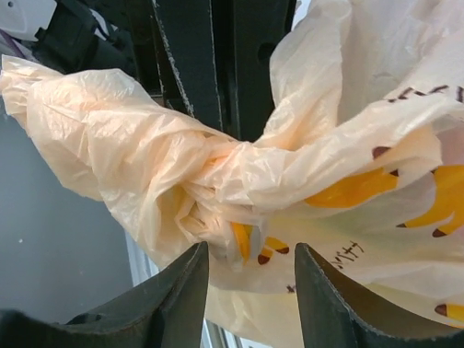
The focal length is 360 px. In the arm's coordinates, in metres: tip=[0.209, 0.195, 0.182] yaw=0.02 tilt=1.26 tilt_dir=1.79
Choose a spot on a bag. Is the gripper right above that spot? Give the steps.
Bag: pixel (395, 160)
Where the gripper would land: (250, 251)
Gap right in the image ≈ 0.062 m
Gap up in the image ≈ 0.018 m
Image right, in the arm's axes = (cos(yaw), sin(yaw)) = (cos(0.02), sin(0.02)) = (1.000, 0.020)
Image up, in the arm's axes = (-sin(yaw), cos(yaw)) = (-0.020, 1.000)
Move = gap right × image right + gap up × image up = 0.062 × (1.000, 0.020) + 0.018 × (-0.020, 1.000) = (0.062, 0.019) m
Goal = tip + move = (0.209, 0.195) + (0.062, 0.019) = (0.271, 0.214) m
Distance to move = √(0.062² + 0.019²) = 0.065 m
Lined up (within 0.02 m)? 0.065 ≥ 0.02, so no
